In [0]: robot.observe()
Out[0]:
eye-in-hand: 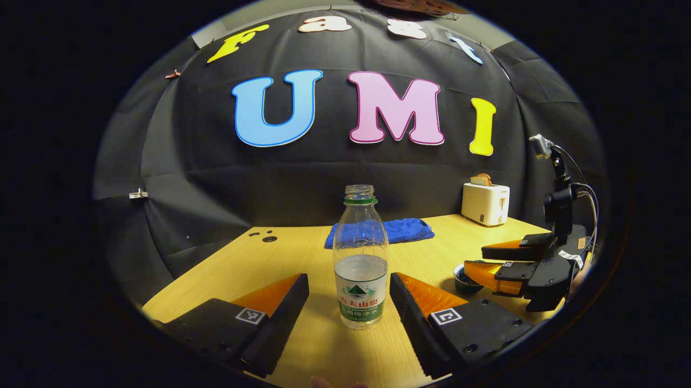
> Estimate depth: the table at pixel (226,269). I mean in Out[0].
31.4 centimeters
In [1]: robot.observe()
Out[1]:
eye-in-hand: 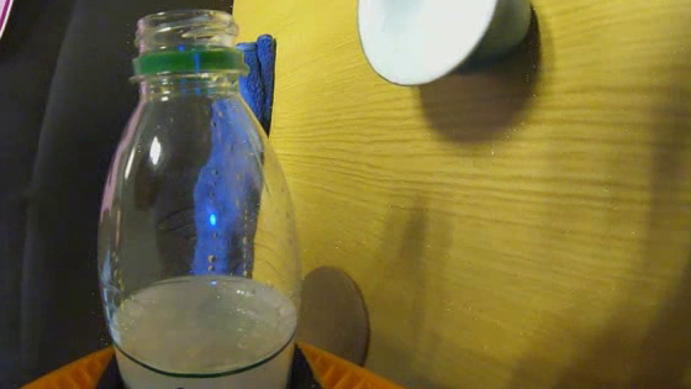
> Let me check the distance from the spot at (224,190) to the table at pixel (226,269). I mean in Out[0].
34.8 centimeters
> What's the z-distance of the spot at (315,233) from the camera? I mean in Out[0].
54.3 centimeters
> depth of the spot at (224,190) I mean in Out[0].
52.5 centimeters
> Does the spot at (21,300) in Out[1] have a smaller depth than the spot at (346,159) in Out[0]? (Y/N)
Y
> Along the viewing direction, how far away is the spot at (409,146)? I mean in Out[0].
52.4 centimeters
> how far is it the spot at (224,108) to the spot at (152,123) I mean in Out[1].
1.8 centimeters
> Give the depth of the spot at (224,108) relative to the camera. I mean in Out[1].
9.0 centimeters
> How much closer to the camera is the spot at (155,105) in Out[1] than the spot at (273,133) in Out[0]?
39.2 centimeters
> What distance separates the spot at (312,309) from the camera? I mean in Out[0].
22.1 centimeters
